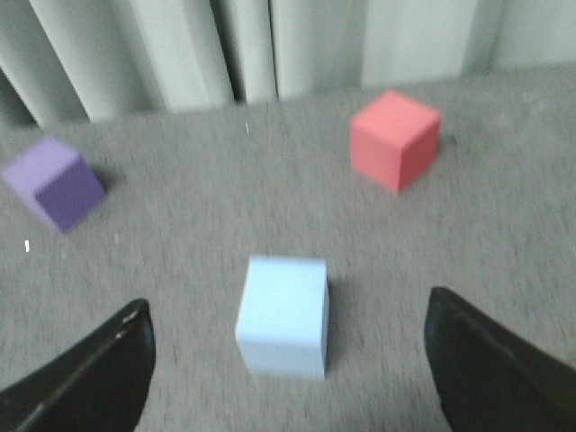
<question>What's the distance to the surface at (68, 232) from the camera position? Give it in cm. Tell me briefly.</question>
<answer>Somewhere near 46.3 cm.</answer>
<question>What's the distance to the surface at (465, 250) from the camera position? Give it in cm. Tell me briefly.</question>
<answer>Somewhere near 39.4 cm.</answer>
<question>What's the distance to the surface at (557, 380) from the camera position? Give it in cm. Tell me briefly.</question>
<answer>Somewhere near 7.2 cm.</answer>
